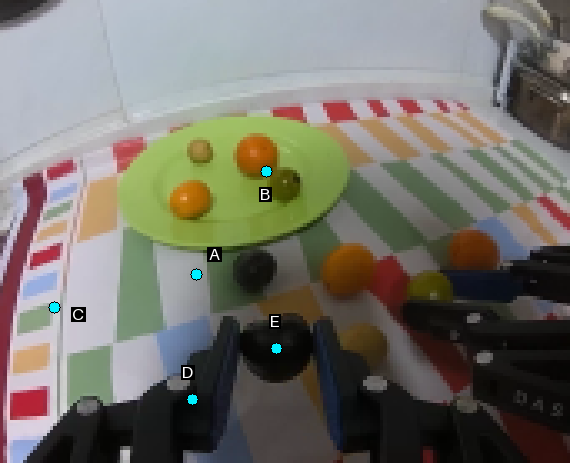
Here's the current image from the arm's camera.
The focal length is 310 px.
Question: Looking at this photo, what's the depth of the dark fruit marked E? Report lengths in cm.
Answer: 10.8

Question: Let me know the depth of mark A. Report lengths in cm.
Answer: 21.1

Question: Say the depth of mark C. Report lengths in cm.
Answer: 18.7

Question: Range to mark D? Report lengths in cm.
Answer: 7.2

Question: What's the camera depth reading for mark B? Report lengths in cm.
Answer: 27.8

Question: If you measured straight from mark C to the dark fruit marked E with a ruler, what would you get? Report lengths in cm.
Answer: 19.6

